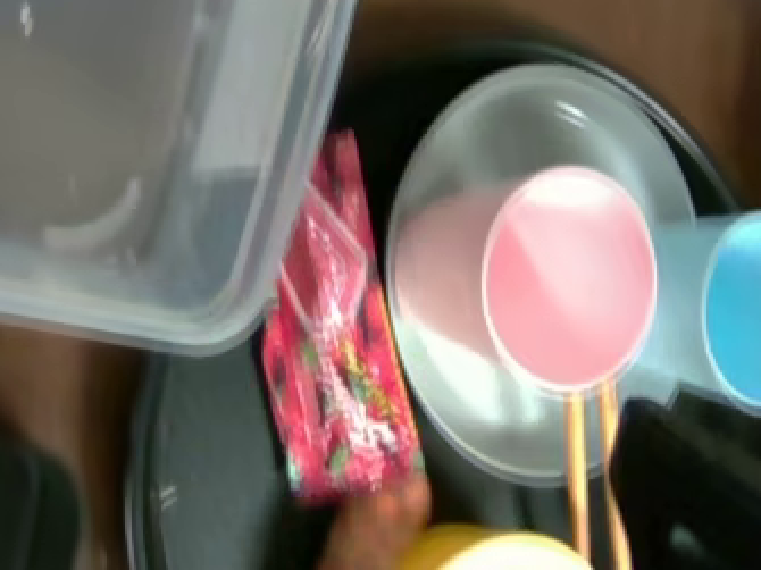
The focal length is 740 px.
If the round black tray at <219, 527> were pushed sideways toward the image's nearest edge, would it go left or right? left
To centre the round black tray at <219, 527> in a zoomed-in view, which direction should the view window pan, right or left? left
